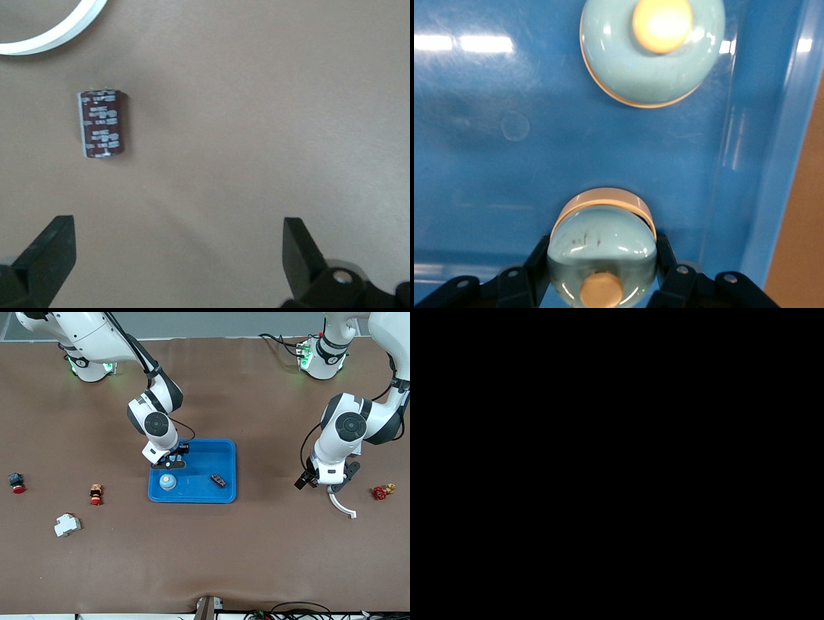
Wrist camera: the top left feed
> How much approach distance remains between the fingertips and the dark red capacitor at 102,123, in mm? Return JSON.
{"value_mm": 84}
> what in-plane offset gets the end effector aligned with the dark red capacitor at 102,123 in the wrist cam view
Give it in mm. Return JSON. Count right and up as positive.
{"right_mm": -58, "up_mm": 41}
